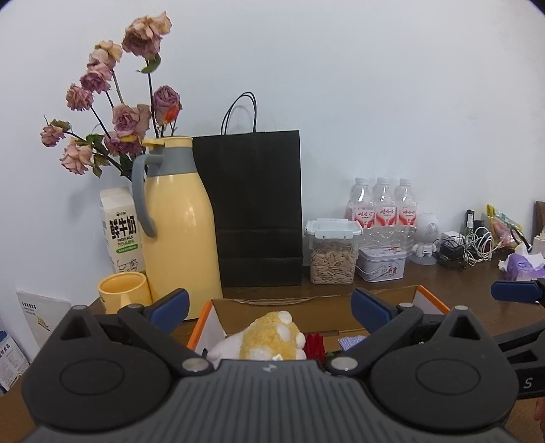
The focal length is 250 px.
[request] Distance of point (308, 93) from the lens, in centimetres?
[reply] The camera is 56.9 centimetres from point (308, 93).
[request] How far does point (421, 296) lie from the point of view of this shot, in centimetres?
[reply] Roughly 33.6 centimetres.
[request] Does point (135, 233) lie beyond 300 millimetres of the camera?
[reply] Yes.
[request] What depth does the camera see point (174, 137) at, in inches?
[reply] Looks like 14.8 inches.
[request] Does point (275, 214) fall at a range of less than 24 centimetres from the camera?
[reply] No.
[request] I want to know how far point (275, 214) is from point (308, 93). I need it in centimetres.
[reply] It comes to 32.1 centimetres.
